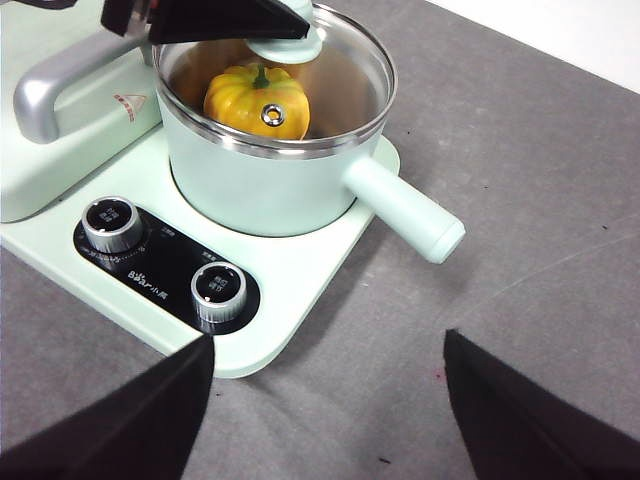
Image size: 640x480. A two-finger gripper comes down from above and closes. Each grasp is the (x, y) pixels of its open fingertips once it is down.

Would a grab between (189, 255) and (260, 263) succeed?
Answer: No

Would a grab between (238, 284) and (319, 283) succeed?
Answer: No

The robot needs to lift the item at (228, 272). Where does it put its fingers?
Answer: [[174, 300], [261, 294]]

